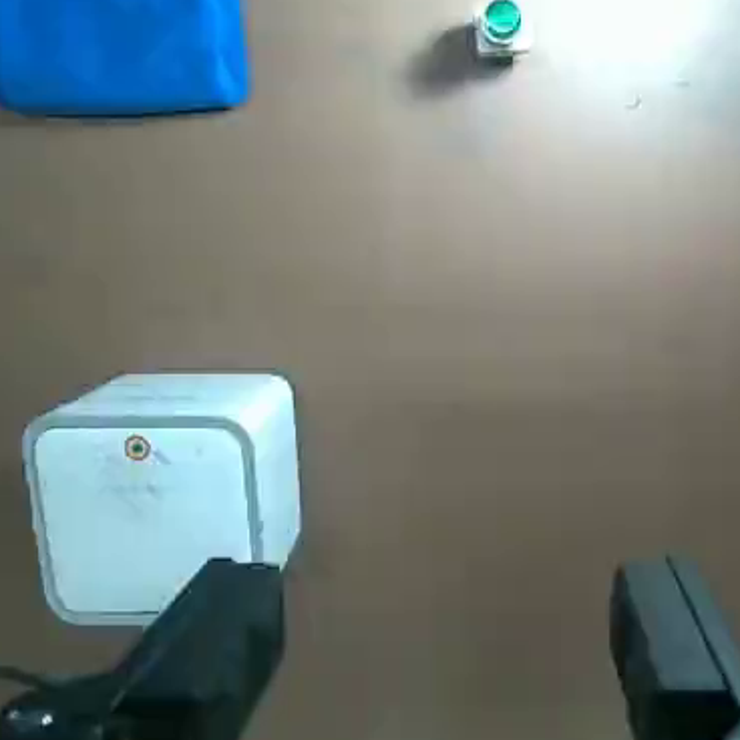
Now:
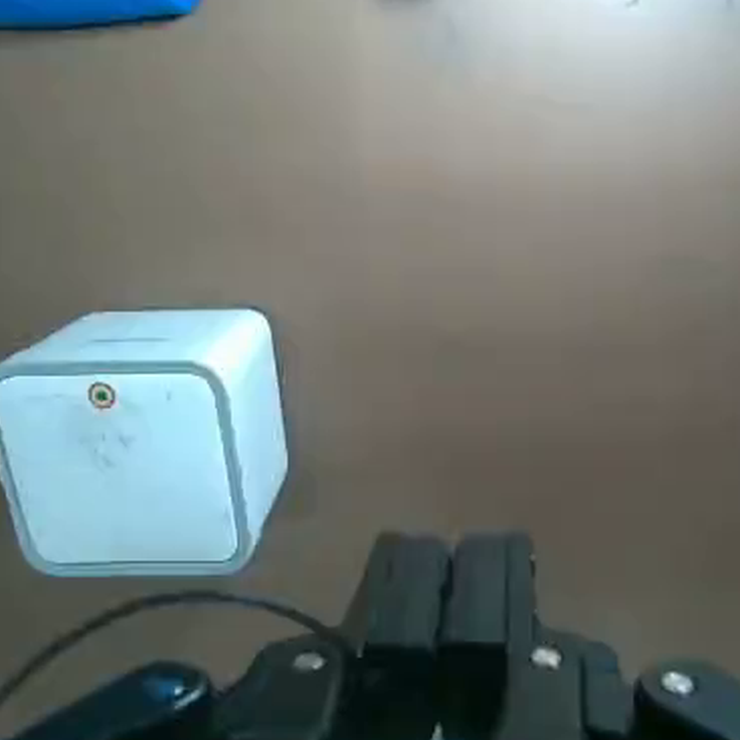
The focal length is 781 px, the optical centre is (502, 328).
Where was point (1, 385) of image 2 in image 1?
[43, 435]
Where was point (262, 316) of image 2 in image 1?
[285, 381]
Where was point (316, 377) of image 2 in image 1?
[333, 440]
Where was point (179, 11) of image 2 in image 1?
[229, 104]
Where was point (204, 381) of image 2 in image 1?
[233, 436]
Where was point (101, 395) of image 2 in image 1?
[136, 447]
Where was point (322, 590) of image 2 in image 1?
[327, 653]
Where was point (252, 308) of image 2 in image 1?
[276, 374]
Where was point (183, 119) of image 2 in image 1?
[225, 199]
